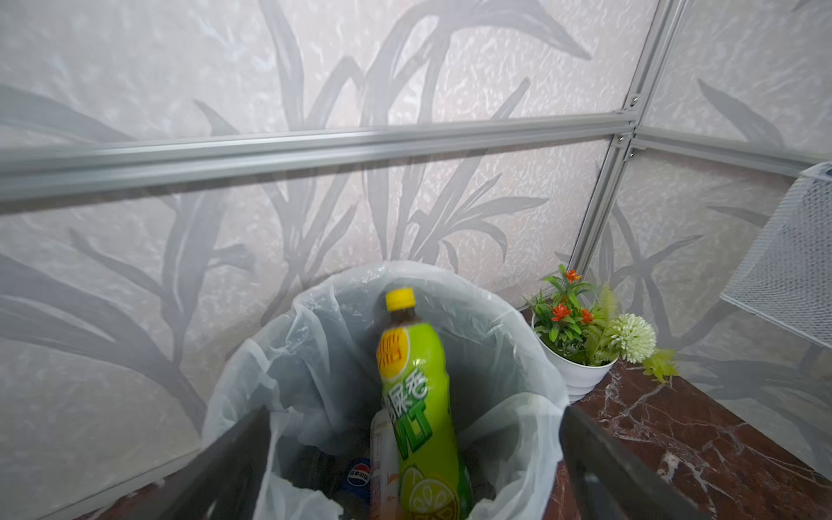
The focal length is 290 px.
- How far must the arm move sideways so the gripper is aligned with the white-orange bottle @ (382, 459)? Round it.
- Left by 3 centimetres.
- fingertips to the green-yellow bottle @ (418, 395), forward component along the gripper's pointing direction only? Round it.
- 10 centimetres.
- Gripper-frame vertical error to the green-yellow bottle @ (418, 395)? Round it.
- Down by 11 centimetres.
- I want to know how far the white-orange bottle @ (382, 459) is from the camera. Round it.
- 27 centimetres.
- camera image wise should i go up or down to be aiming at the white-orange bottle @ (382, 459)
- Down.
